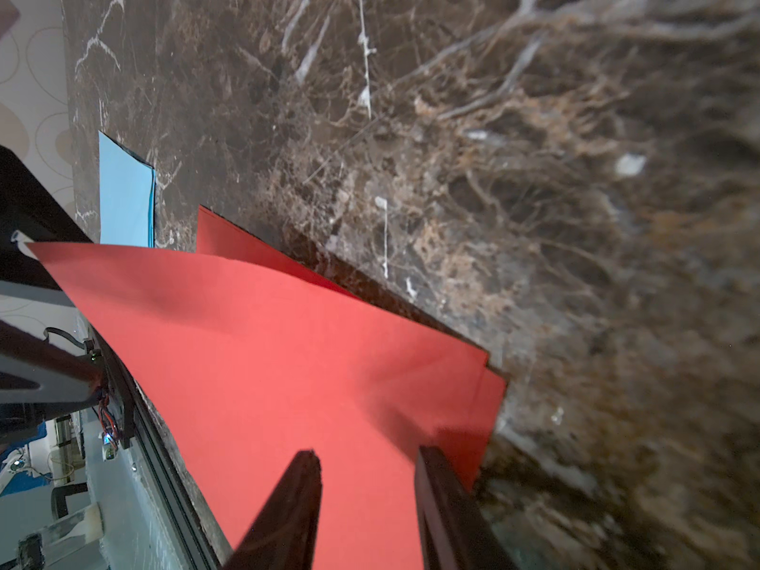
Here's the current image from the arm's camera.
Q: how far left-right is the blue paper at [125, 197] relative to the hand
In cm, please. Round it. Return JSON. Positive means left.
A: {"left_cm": 23}
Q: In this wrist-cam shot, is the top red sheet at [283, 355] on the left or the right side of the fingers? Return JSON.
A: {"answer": "left"}
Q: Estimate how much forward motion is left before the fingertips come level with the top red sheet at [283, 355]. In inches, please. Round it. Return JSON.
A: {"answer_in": 2}
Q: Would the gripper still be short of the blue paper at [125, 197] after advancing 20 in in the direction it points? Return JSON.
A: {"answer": false}
